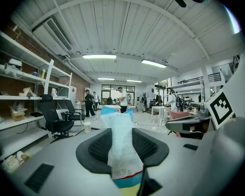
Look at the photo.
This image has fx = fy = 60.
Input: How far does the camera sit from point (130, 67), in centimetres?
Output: 353.4 cm
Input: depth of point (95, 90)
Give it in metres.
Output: 5.288 m
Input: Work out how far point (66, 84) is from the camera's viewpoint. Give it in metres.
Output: 1.999 m
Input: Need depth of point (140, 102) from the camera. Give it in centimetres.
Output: 550.3 cm
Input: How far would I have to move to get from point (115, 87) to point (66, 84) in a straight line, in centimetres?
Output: 381.6 cm
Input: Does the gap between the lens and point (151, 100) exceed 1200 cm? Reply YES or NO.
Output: NO
